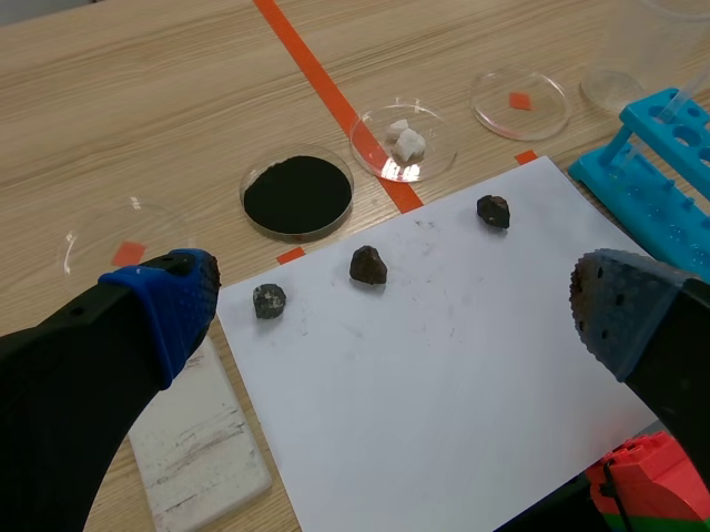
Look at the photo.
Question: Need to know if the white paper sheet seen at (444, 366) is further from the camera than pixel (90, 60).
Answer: Nope

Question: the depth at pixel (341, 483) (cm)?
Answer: 25.0

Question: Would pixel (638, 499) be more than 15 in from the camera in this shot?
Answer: Nope

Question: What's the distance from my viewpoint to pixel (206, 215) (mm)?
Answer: 338

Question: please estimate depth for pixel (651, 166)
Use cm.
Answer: 35.4

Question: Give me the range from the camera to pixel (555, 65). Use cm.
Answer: 43.4

